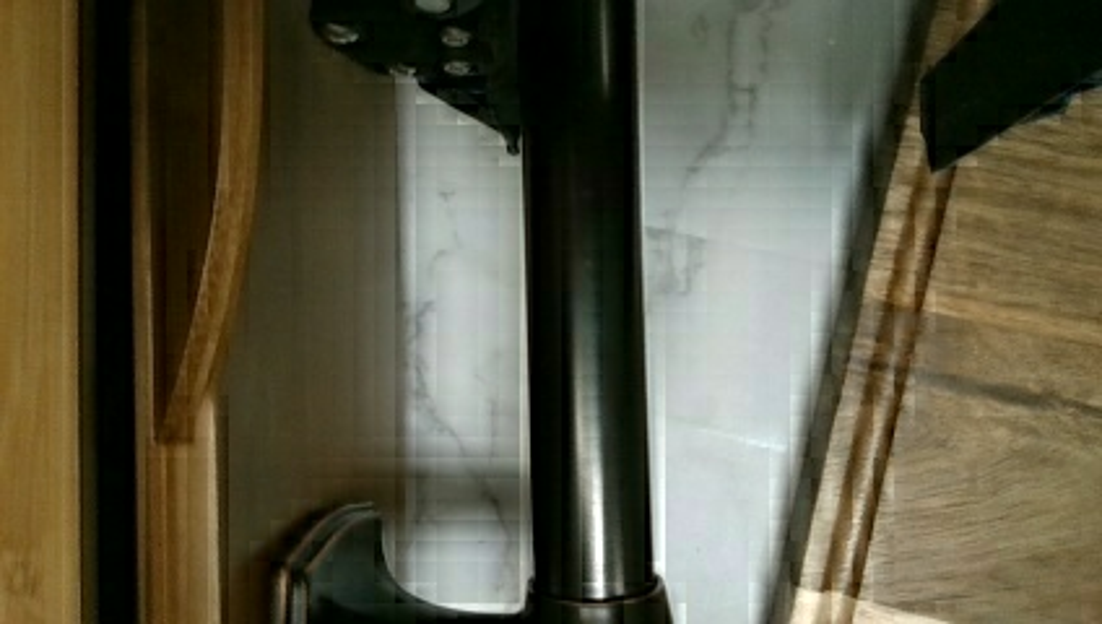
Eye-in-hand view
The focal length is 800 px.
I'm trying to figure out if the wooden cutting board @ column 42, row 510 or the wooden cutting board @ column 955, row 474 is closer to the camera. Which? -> the wooden cutting board @ column 42, row 510
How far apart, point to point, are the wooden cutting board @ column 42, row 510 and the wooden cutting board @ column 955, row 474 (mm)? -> 189 mm
